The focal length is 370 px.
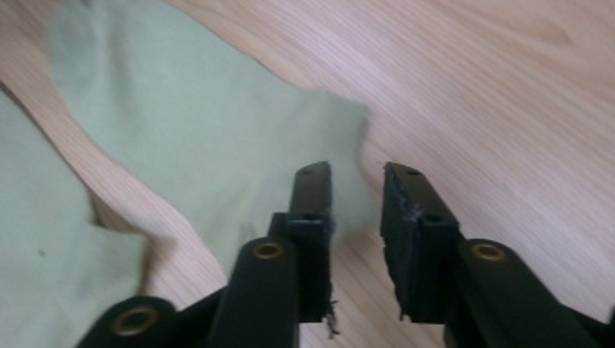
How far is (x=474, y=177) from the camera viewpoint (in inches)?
6.20

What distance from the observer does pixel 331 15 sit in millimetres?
181

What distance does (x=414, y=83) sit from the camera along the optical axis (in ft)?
0.556

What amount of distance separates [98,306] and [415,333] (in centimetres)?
13.7

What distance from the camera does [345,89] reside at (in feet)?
0.566

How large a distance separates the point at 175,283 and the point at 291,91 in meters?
0.102

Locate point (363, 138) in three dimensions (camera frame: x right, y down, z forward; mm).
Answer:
(26, -16, 167)

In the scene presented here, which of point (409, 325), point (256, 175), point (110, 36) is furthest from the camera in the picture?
point (110, 36)

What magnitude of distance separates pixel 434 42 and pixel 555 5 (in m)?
0.061

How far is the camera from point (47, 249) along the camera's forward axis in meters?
0.170

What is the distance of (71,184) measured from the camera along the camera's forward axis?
0.176m

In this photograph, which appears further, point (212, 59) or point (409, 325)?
point (212, 59)

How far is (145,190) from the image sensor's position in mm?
173

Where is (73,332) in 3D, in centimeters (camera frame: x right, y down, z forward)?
(-10.2, 6.9, 16.1)

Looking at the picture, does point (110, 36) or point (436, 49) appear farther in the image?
point (110, 36)

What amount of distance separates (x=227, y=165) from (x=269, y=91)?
41 mm

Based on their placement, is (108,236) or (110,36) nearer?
(108,236)

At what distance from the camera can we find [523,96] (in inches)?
6.40

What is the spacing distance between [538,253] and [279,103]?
0.429 ft

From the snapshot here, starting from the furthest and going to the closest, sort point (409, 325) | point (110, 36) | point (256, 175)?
point (110, 36) → point (256, 175) → point (409, 325)

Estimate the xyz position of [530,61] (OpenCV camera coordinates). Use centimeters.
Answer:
(10.4, -5.2, 16.6)

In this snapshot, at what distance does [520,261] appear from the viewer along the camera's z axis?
0.069m

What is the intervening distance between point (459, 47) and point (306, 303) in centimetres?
14.5
